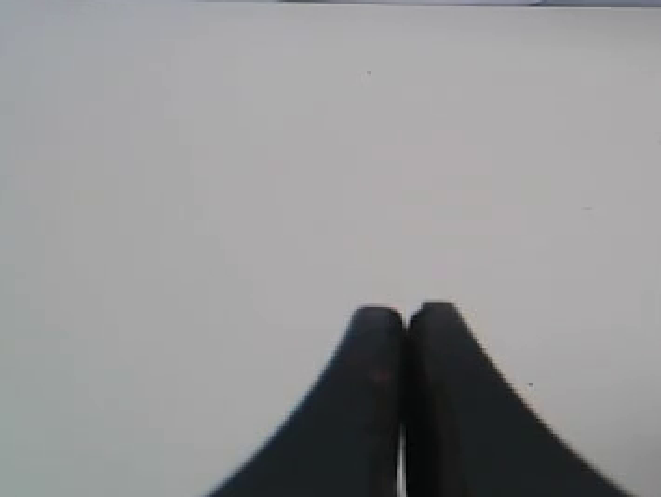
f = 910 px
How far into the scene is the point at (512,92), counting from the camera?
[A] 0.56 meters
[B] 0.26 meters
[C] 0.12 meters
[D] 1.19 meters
A
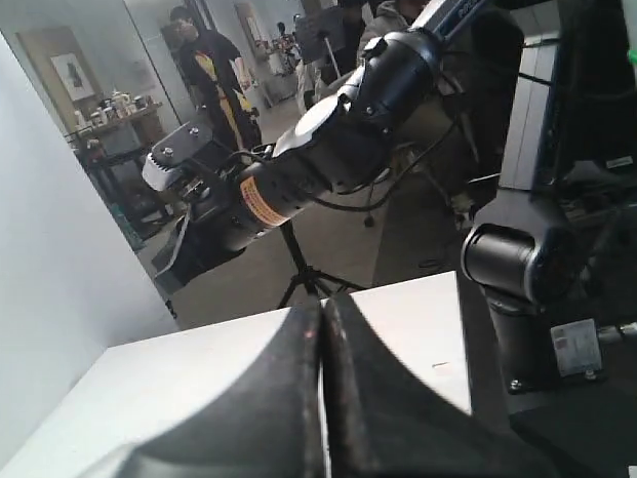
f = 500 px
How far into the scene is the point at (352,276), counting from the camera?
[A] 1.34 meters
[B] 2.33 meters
B
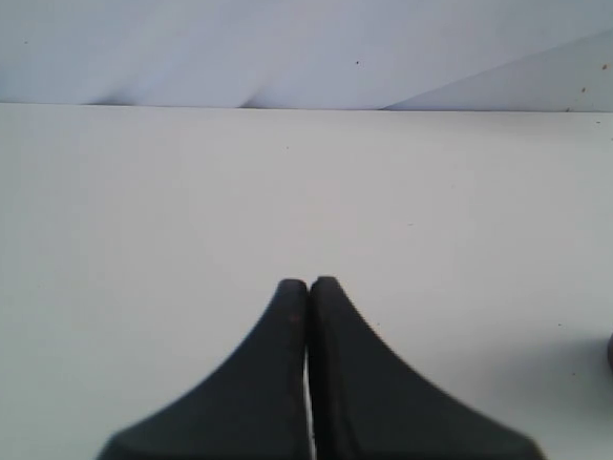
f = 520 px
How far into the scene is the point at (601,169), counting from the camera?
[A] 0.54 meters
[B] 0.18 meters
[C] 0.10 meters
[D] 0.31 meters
A
